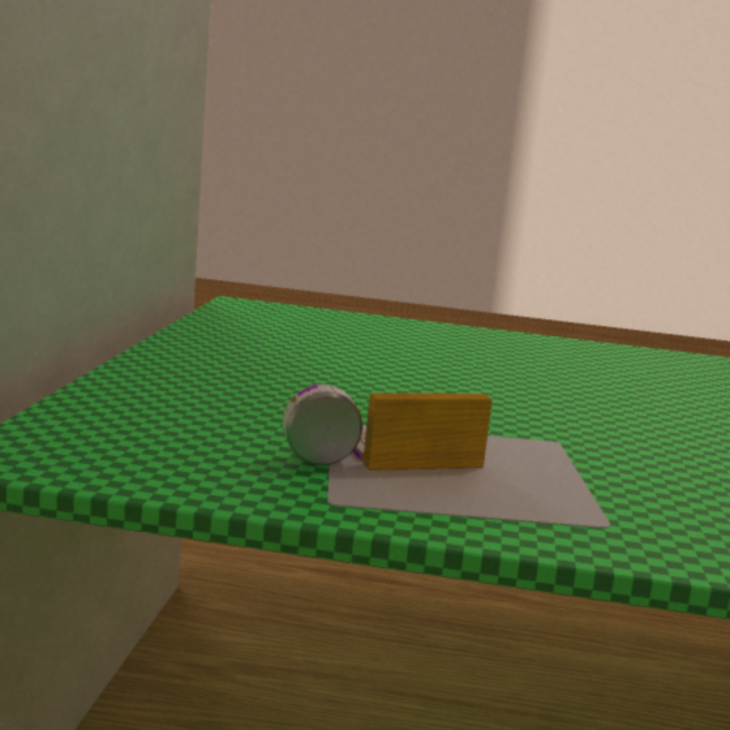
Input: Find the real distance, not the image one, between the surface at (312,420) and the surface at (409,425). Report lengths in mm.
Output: 108 millimeters
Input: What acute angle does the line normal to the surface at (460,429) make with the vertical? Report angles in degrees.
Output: 90°
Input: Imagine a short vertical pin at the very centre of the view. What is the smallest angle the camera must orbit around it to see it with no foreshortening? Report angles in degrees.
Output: 14°
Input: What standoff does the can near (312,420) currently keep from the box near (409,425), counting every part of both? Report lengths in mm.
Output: 6 millimeters
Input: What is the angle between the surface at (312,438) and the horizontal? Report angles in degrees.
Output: 90°
